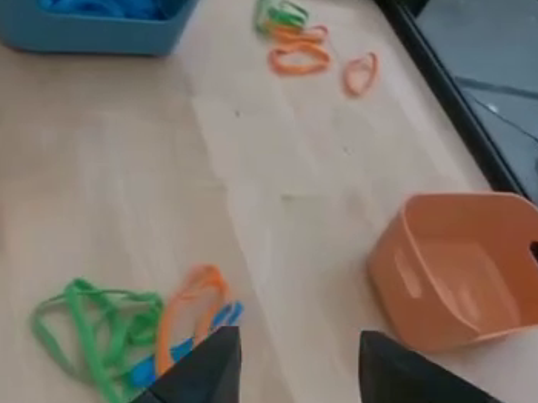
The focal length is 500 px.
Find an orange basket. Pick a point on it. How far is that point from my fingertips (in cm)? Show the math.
Where the fingertips would meet: pixel (303, 345), depth ≈ 10.9 cm
Orange basket: pixel (477, 279), depth ≈ 40.6 cm
Forward = object depth - fingertip depth = 40.6 - 10.9 = 29.7 cm
Right of the fingertips ≈ 17.1 cm
Down from the fingertips ≈ -0.3 cm
Straight-line distance = sqrt(forward^2 + right^2 + down^2) = sqrt(29.7^2 + 17.1^2 + (-0.3)^2) = 34.3 cm
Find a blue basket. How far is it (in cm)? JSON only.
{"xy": [36, 29], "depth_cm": 32.6}
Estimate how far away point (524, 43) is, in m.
2.996
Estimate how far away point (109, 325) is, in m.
0.263
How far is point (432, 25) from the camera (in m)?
2.620
